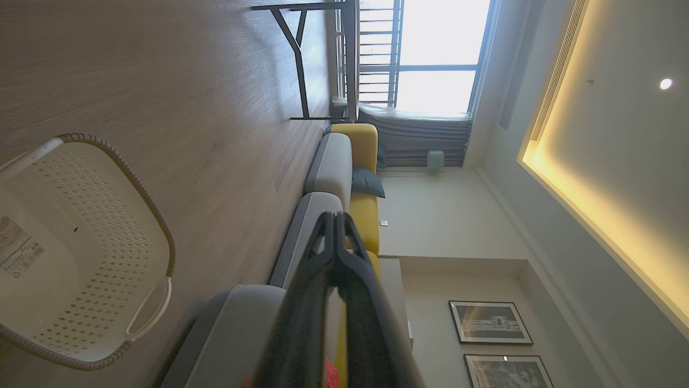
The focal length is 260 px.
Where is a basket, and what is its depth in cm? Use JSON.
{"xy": [87, 248], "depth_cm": 45.6}
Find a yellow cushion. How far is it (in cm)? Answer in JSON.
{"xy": [362, 202], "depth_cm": 281.1}
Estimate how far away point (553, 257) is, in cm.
254.4
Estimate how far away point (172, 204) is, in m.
0.697
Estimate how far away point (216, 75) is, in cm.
89.4
